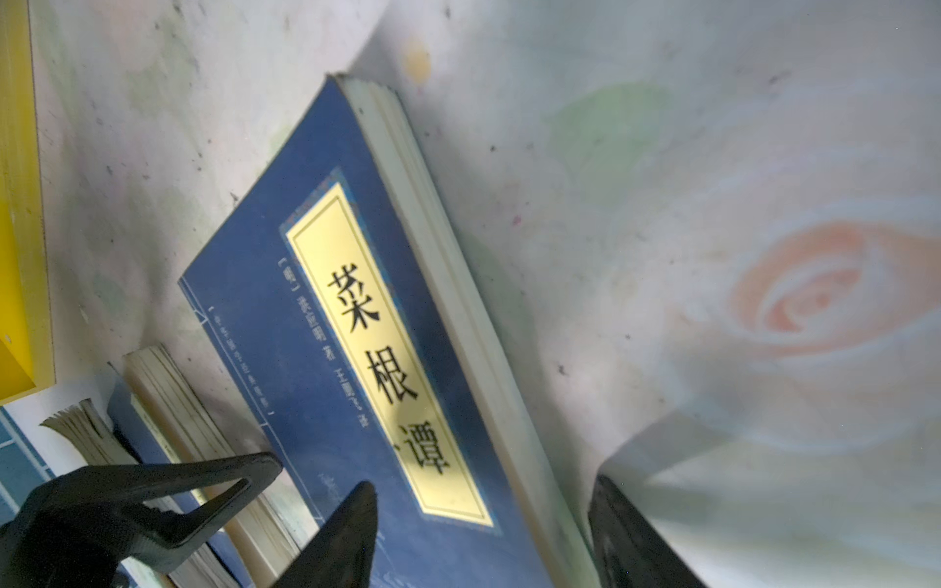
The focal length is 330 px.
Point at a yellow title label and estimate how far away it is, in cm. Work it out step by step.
Pixel: (325, 237)
Edge pixels: (312, 208), (454, 518)
Size in the image = √((454 − 312)² + (518 − 208)²) = 341 px
Actual size ≈ 8.9 cm
Distance = focal length × actual size / size in the image = 330 × 8.9 / 341 = 8.6 cm
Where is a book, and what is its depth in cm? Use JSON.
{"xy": [328, 284], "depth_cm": 9.1}
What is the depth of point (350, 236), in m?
0.081
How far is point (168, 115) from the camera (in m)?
0.122
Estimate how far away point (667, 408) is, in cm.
7.9
